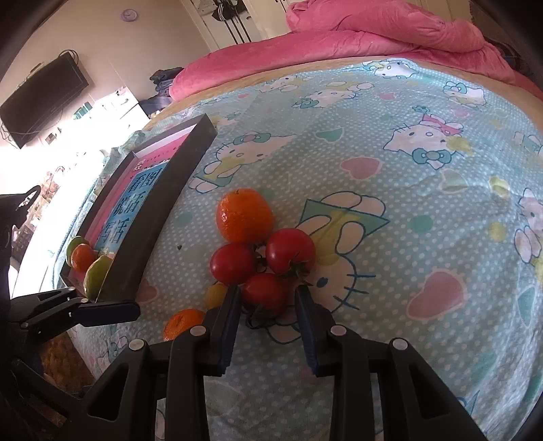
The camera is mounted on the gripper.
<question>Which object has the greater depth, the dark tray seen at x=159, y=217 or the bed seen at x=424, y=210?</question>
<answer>the dark tray</answer>
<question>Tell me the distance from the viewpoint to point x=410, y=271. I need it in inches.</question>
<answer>3.9 in</answer>
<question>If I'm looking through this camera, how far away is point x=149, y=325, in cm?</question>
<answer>14.5 cm</answer>
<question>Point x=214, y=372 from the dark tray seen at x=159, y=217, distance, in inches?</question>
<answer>7.3 in</answer>
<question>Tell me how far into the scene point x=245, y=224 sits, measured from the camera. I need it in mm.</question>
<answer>137 mm</answer>
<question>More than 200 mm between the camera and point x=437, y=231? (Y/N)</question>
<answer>N</answer>
